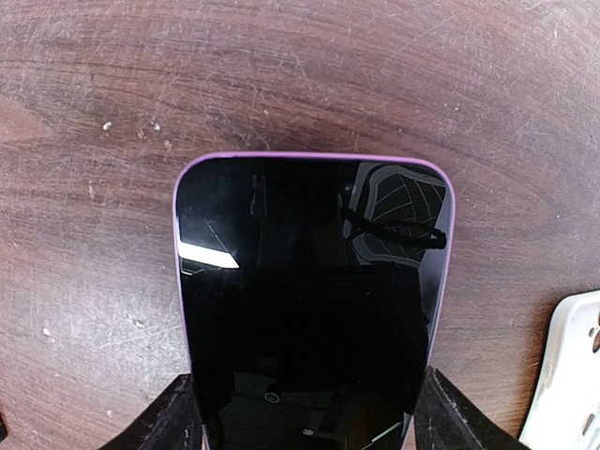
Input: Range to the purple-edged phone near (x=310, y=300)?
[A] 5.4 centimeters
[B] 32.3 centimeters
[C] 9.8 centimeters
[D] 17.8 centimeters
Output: C
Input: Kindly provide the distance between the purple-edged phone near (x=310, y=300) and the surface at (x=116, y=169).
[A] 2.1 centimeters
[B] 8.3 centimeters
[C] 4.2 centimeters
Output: B
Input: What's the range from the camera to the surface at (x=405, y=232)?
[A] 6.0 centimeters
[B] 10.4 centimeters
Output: B
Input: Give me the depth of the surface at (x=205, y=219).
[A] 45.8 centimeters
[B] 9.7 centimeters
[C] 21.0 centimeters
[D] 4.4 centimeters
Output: B
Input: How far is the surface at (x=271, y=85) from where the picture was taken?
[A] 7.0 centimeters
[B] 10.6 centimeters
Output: B
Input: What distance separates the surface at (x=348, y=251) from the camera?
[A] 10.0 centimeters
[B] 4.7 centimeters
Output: A
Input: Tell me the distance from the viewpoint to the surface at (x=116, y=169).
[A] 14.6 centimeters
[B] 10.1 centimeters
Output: B
